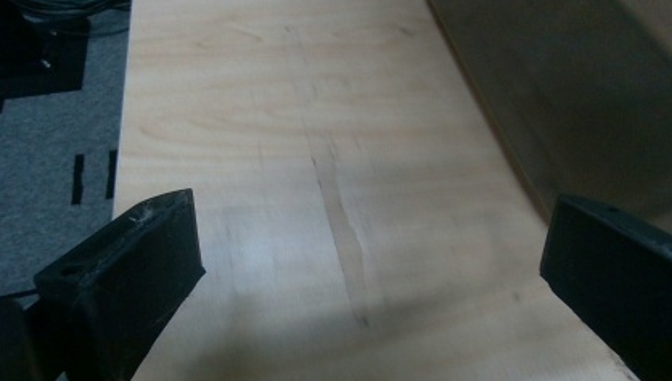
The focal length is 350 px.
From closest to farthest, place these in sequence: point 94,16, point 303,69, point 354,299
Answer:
point 354,299
point 303,69
point 94,16

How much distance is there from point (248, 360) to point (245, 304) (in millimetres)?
17

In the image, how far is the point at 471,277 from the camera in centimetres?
12.3

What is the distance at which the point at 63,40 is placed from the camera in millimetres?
1094

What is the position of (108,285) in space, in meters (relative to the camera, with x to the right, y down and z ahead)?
(-0.038, 0.016, 0.058)

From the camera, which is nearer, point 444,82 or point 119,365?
point 119,365

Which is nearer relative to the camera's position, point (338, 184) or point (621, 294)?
point (621, 294)

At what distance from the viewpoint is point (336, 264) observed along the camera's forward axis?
0.403 feet

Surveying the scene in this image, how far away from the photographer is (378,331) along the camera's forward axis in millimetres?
112

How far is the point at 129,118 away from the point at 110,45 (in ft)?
3.954

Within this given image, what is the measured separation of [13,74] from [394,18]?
4.256ft

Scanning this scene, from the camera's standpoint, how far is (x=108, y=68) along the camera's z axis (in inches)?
41.18

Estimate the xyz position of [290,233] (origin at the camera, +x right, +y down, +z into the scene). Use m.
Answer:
(-0.017, 0.016, 0.128)

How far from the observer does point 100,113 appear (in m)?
0.964

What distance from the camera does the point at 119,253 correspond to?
2.41 inches

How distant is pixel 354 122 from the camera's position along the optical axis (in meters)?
0.155

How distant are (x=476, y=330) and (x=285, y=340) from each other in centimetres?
6.3

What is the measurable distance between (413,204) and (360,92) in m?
0.062

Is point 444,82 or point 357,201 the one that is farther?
point 444,82

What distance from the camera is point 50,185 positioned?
850mm

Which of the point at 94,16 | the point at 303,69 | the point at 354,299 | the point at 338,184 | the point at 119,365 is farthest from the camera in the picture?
the point at 94,16

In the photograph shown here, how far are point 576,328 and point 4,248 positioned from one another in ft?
3.446

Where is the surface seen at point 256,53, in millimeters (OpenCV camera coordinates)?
(-40, -69, 175)
